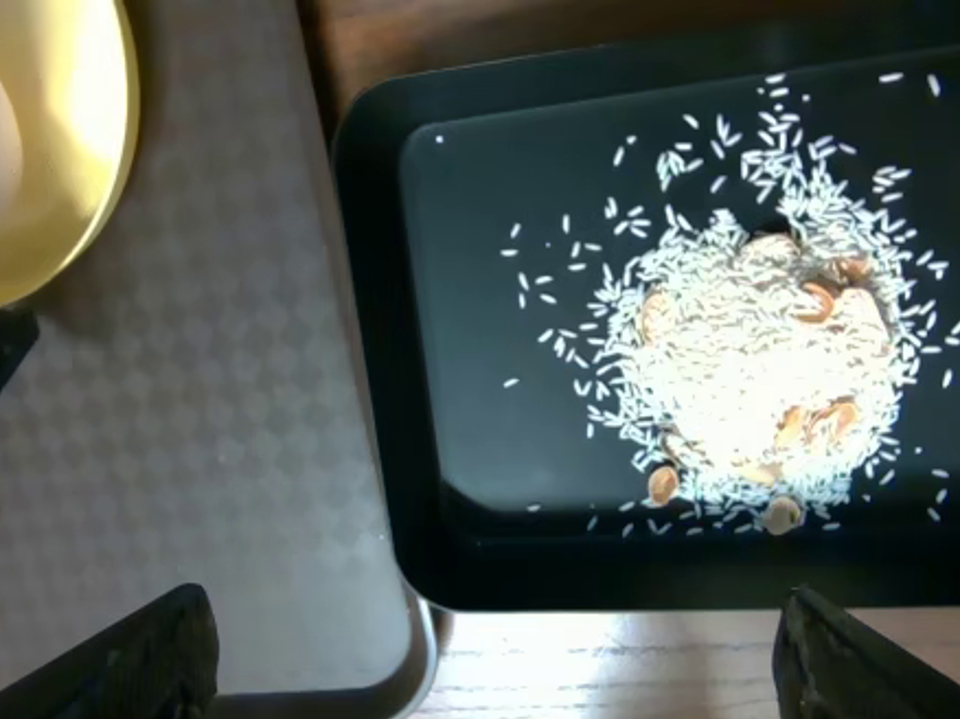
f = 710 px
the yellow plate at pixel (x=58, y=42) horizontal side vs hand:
left
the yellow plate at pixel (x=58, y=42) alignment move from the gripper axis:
6.6 inches left, then 3.2 inches up
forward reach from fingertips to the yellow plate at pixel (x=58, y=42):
9.1 inches
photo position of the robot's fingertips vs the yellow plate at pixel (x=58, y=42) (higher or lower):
lower
